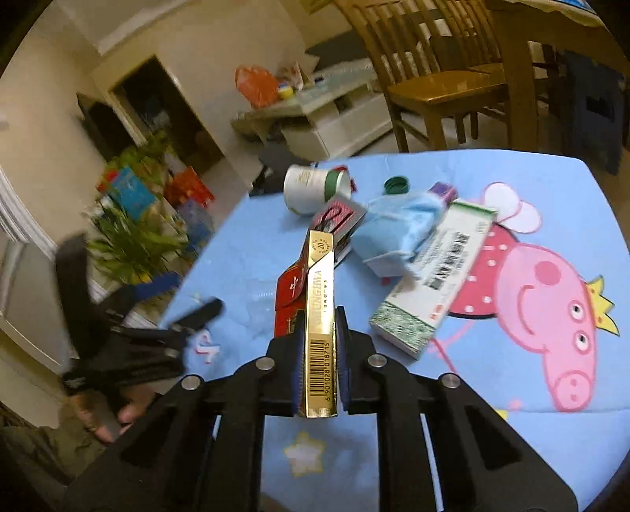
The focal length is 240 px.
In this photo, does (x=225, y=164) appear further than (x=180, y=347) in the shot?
Yes

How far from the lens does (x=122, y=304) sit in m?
0.175

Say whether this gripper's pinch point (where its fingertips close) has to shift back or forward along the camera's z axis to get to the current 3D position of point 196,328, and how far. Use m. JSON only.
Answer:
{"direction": "forward", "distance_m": 0.032}

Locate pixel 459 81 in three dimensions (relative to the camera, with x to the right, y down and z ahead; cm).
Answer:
(49.4, -60.0, 57.4)

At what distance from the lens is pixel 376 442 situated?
4.94 inches

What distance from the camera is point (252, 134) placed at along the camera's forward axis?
8.256 ft

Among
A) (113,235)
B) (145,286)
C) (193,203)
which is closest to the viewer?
(145,286)

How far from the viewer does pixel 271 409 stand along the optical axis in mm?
63

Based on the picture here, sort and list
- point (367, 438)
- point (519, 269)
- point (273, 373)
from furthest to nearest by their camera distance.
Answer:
1. point (519, 269)
2. point (367, 438)
3. point (273, 373)

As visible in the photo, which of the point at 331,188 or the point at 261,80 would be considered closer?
the point at 331,188

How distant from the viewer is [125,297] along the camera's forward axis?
0.609 feet

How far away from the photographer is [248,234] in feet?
1.241

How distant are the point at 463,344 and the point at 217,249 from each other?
14.97 inches

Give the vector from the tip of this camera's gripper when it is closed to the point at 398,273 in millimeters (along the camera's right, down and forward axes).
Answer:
(60, -22, 47)

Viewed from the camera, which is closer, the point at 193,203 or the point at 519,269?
the point at 519,269

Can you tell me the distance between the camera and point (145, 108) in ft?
7.351

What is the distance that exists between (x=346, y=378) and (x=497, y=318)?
0.144 m

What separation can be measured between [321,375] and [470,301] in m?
0.137

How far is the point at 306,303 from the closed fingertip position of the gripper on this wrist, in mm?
18

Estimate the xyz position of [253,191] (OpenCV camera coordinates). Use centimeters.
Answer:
(-13.2, -12.7, 47.2)

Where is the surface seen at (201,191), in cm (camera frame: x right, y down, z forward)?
(-100.5, -53.7, 186.3)

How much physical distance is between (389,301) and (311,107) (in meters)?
1.202

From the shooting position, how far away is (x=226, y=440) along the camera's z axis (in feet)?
0.140

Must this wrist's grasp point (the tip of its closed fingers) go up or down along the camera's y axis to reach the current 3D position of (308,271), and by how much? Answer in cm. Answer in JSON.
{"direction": "up", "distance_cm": 2.7}

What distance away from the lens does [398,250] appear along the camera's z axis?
16.4 cm

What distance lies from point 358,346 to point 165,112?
3.702 metres

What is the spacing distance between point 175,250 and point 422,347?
71.5 centimetres
